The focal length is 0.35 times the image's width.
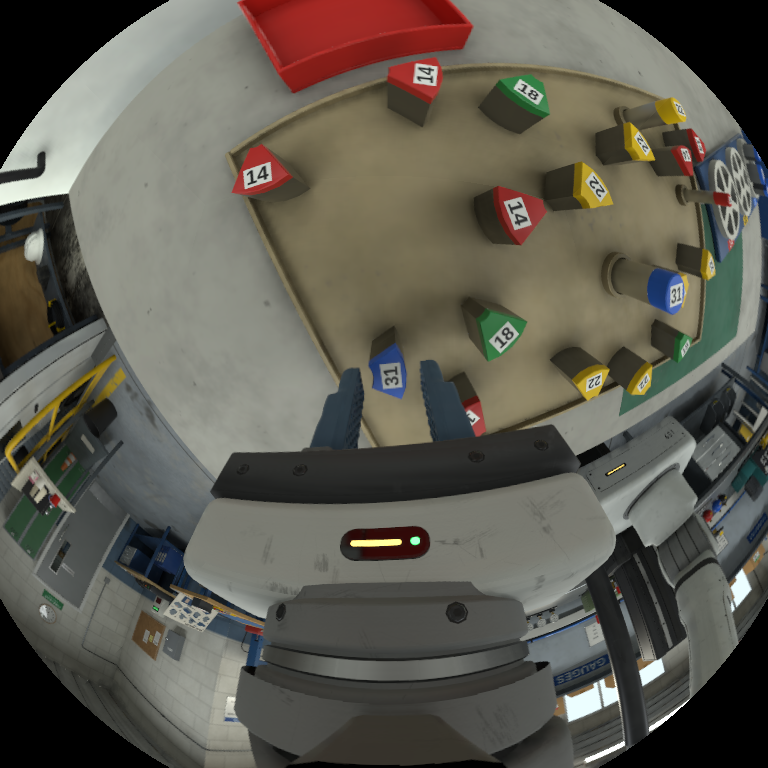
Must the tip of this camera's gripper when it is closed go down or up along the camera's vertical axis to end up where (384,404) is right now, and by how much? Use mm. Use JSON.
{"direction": "down", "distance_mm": 21}

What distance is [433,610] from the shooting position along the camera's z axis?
0.099 ft

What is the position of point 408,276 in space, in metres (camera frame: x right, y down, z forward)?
(0.017, -0.075, 0.174)

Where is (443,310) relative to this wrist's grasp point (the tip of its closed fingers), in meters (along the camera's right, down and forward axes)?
(0.039, -0.050, 0.022)

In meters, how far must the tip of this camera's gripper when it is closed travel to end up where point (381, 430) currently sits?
0.091

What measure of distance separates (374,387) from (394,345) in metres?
0.029

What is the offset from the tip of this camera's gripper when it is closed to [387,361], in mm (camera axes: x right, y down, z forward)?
(-2, -10, -7)

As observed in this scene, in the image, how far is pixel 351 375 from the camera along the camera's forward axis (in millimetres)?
150

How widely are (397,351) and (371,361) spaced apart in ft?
0.060

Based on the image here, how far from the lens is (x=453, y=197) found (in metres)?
0.145

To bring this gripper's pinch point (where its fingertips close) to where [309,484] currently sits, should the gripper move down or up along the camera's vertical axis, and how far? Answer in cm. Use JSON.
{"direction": "down", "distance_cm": 3.1}

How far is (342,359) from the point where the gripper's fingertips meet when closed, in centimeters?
5.9

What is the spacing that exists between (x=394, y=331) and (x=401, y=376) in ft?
0.117

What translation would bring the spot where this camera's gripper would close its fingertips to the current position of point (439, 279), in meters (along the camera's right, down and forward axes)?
(0.035, -0.070, 0.011)

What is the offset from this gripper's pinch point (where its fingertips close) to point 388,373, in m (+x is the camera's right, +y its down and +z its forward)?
(-0.002, -0.003, -0.004)

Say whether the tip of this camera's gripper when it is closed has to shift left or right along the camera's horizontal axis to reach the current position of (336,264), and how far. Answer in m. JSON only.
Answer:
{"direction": "left", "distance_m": 0.038}

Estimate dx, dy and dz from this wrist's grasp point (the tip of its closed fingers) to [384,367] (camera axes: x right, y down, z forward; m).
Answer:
(-0.004, -0.006, -0.006)

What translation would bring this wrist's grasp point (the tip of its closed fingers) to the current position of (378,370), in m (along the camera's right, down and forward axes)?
(-0.008, -0.004, -0.004)

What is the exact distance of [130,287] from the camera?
0.171 m

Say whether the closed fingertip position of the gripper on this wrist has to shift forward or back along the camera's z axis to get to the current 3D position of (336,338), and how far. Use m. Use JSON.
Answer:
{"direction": "forward", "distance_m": 0.034}
